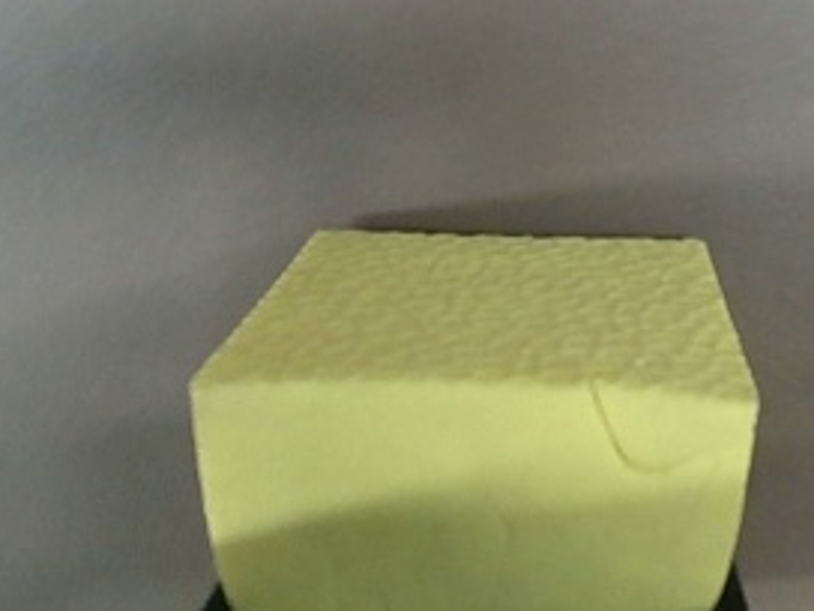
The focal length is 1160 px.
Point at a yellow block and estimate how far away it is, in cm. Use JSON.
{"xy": [474, 441], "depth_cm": 11.9}
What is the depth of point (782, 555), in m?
0.19
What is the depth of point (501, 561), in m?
0.12
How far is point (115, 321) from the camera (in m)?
0.19
